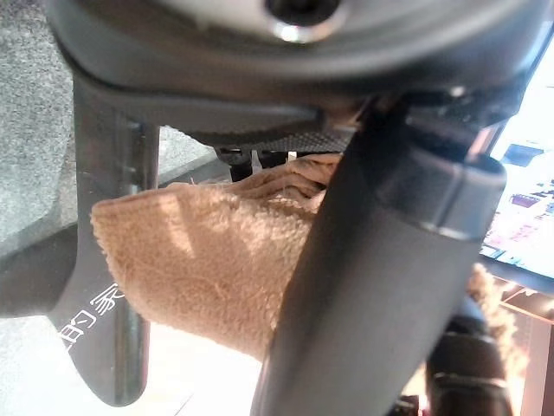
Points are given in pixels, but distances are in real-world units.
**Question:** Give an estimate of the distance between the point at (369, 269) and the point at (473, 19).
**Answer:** 5.0 centimeters

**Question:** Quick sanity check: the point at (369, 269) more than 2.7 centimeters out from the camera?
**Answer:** Yes

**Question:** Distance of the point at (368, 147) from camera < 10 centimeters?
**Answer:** Yes

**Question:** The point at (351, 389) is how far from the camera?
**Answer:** 6.9 centimeters

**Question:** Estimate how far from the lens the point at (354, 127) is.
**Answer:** 6.6 centimeters

